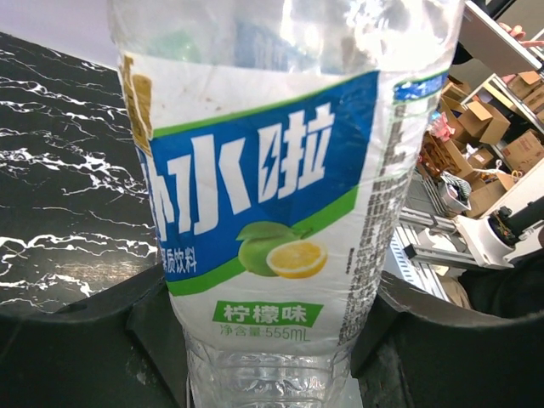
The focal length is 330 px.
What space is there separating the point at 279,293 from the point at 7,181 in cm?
46.8

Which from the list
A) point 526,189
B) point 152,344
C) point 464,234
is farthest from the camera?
point 526,189

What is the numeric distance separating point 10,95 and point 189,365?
561mm

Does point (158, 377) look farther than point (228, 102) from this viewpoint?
Yes

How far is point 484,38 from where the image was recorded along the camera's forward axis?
2.533 ft

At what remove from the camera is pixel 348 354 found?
96mm

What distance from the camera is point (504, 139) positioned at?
3632 millimetres

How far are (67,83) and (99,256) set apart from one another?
329 millimetres

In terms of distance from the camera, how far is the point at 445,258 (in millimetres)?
796

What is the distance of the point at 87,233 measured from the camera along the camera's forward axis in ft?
1.369

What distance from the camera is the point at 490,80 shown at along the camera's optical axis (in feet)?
12.592

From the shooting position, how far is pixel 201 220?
6.7 centimetres

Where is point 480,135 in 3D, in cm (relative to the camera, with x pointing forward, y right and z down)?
(344.8, 217.9, -75.2)

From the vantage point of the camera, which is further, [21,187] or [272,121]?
[21,187]

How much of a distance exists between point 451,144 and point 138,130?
153.16 inches

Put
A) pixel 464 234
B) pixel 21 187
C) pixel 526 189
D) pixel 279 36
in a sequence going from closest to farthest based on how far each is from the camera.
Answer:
pixel 279 36 < pixel 21 187 < pixel 464 234 < pixel 526 189

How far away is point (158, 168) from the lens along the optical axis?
2.45 inches

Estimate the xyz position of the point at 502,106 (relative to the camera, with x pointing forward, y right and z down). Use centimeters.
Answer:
(361.1, 253.0, -110.7)

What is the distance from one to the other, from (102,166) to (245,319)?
0.483m

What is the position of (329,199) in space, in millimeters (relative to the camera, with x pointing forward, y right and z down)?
(63, 11, -1)

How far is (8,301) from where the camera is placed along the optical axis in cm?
33.4

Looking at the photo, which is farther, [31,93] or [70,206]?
[31,93]

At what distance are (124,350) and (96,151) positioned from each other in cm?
50.2
